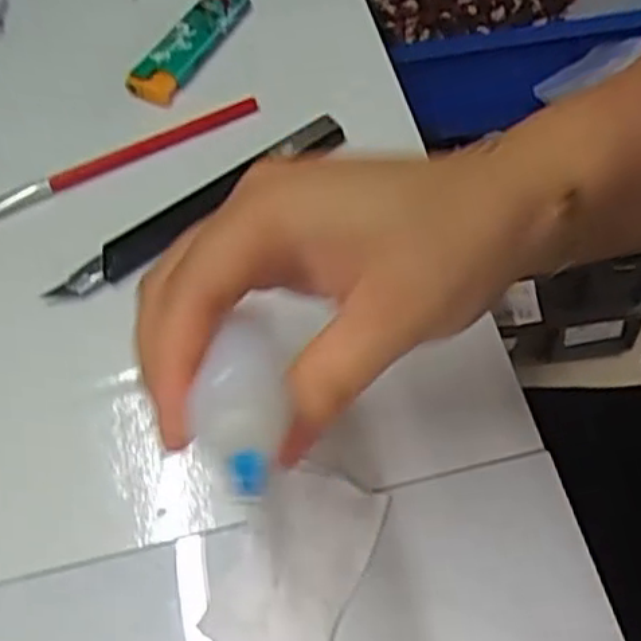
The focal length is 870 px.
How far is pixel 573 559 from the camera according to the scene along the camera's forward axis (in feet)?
0.97

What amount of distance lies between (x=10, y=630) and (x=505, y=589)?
6.59 inches

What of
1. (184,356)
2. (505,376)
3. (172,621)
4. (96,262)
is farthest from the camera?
(96,262)

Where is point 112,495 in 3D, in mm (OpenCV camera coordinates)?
(-76, 63, 318)

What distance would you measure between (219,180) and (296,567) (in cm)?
17.1

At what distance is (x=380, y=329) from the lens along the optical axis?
0.22 metres

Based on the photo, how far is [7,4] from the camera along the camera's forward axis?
1.474ft

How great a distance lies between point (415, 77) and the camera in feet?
2.77

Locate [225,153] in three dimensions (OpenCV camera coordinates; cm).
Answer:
(-4.4, -7.6, 39.9)

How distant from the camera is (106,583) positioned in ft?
0.98

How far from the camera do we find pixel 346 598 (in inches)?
11.31

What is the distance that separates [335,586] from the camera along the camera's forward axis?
289mm

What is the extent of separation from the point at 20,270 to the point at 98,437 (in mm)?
83

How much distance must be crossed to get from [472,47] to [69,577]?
688mm

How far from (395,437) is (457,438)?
0.02 meters

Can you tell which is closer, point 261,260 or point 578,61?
point 261,260

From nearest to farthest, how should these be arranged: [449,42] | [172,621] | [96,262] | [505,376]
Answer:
1. [172,621]
2. [505,376]
3. [96,262]
4. [449,42]

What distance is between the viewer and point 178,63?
1.364 ft

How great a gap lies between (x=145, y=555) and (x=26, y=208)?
6.44 inches

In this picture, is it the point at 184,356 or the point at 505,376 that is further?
the point at 505,376

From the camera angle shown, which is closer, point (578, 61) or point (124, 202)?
point (124, 202)

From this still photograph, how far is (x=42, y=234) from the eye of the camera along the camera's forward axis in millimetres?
369

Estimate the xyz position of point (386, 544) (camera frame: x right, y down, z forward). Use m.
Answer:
(0.023, 0.077, 0.298)
